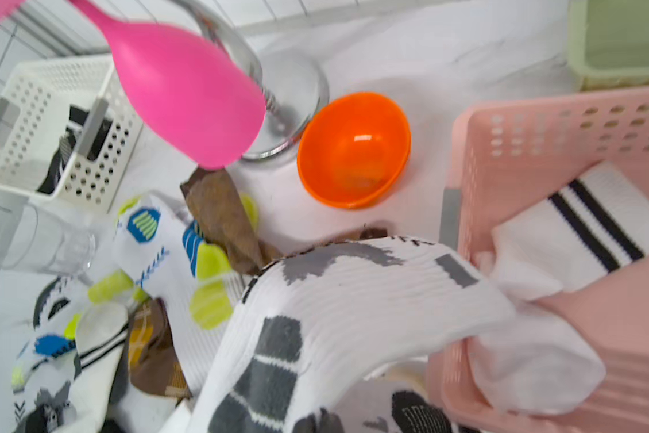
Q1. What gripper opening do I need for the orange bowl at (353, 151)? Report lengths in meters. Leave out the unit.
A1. 0.10

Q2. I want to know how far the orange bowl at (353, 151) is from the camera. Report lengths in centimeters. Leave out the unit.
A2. 40

